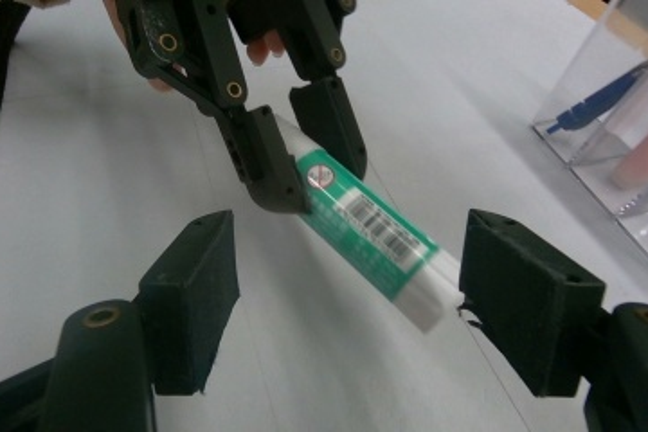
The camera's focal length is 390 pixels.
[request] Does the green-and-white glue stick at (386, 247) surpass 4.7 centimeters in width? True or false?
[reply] false
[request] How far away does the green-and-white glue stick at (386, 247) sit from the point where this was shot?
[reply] Roughly 12.4 centimeters.
